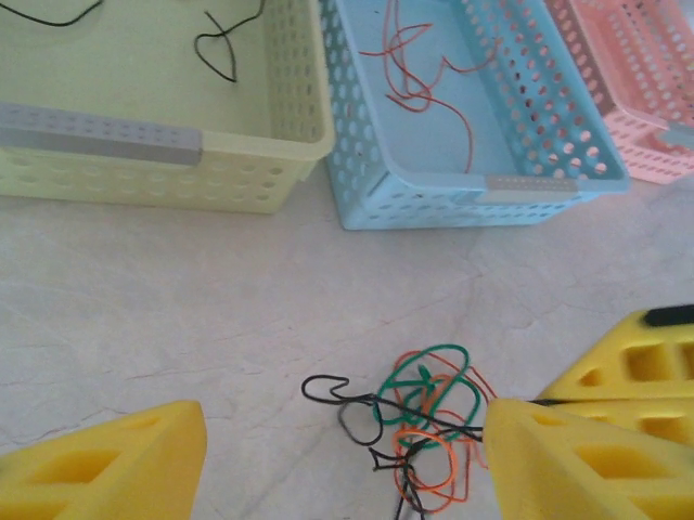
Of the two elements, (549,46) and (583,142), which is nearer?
(583,142)

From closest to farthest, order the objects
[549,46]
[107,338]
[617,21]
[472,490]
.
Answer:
[107,338] < [472,490] < [549,46] < [617,21]

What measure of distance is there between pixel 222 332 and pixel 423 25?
36.3cm

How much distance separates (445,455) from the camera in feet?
0.852

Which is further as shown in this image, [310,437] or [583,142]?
[583,142]

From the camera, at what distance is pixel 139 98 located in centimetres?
27.2

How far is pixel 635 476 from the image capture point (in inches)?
2.66

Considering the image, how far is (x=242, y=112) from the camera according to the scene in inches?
11.71

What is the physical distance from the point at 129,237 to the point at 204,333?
6.9cm

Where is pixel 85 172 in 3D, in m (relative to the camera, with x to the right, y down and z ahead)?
(-0.124, -0.043, 0.205)

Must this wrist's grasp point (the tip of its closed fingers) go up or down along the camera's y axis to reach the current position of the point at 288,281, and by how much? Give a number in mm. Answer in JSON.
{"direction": "up", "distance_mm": 23}

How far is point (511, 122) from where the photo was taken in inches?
15.48

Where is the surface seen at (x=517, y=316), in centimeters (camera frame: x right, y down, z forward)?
(13.6, 4.3, 32.6)

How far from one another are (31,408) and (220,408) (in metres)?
0.084

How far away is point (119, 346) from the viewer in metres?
0.216

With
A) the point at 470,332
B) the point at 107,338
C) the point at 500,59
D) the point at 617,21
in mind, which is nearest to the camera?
the point at 107,338

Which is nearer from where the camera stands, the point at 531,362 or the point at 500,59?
the point at 531,362

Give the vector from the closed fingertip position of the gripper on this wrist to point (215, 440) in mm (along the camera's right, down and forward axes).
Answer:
(-65, 56, 123)

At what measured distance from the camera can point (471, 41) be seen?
43.0 cm

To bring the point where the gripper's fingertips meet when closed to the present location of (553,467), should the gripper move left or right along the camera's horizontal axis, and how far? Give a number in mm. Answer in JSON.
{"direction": "right", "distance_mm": 32}

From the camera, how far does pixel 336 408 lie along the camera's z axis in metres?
0.246

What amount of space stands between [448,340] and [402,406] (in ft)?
0.199

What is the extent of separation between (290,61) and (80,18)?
0.141 meters

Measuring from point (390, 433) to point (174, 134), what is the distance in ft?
0.654

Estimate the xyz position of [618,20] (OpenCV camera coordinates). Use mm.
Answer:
(368, -320, 558)

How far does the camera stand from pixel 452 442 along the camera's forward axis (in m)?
0.264

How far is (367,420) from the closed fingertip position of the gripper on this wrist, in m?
0.168
